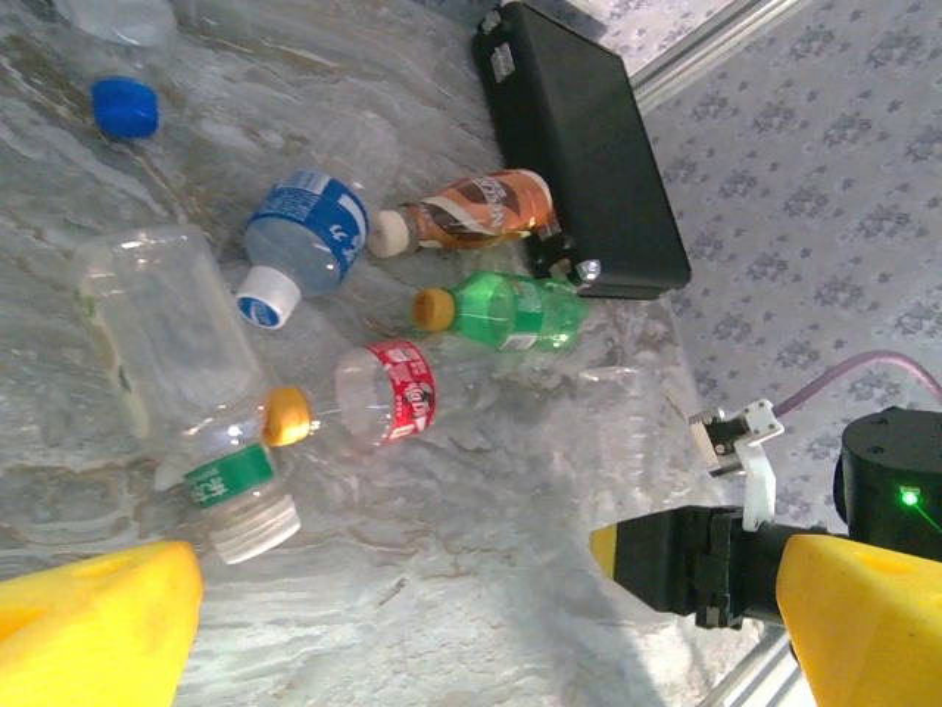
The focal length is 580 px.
[request] State which side of the image the white bottle located at (184, 371) should be moved toward to align with the gripper.
[reply] right
[request] Compared with the green bottle located at (511, 312), which side is the white bottle located at (184, 371) on in the image, left or right?
[reply] left
[request] Against the white bottle located at (184, 371) as a reference, what is the depth of the green bottle located at (511, 312) relative to the camera? Answer farther or closer.
[reply] farther
